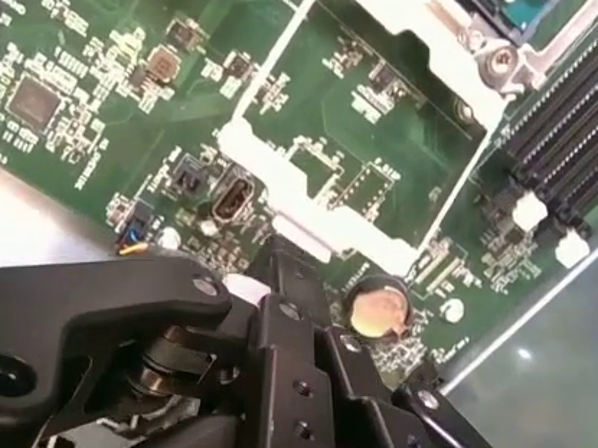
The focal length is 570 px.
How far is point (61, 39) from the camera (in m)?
0.149
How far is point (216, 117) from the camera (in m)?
0.162
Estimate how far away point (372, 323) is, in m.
0.193
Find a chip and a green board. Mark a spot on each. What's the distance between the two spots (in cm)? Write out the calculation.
Chip: at (33, 104), depth ~ 15.7 cm
Green board: at (82, 22), depth ~ 14.8 cm
Offset in the image plane ~ 2.5 cm
Depth offset = 15.7 - 14.8 = 0.9 cm
Distance = sqrt(offset in the image plane**2 + depth offset**2) = sqrt(2.5**2 + 0.9**2) = 2.7 cm
